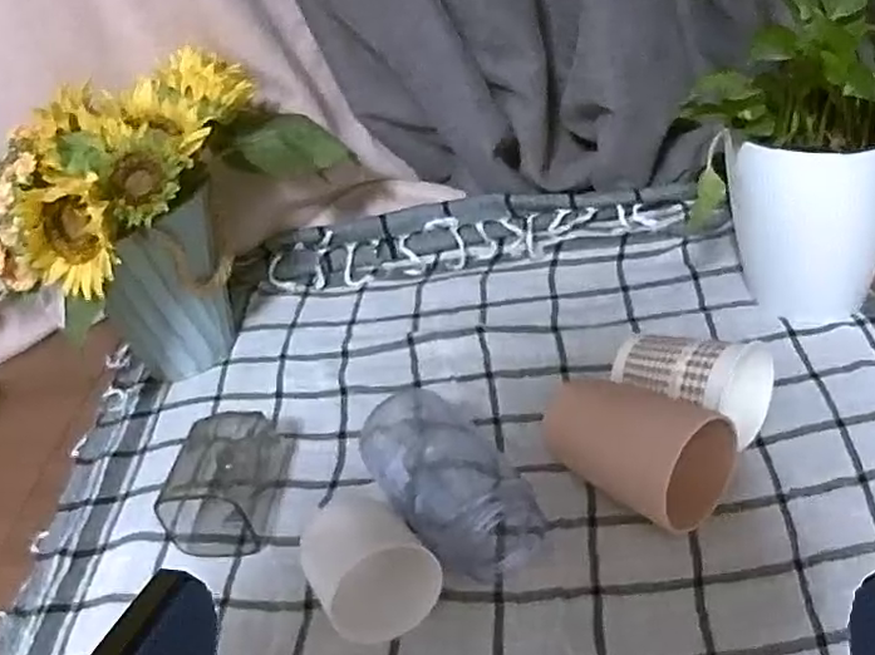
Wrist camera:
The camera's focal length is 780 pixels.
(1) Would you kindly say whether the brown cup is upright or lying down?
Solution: The brown cup is lying on its side.
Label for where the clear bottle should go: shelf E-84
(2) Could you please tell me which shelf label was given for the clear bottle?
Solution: E-84
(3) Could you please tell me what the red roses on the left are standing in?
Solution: They're sunflowers, in a pale blue-green vase.
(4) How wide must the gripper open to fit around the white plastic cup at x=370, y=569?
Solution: 3.4 inches
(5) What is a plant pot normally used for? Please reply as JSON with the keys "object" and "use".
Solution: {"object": "plant pot", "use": "holding soil and a growing plant"}
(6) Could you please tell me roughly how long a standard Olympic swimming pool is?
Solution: 50 metres
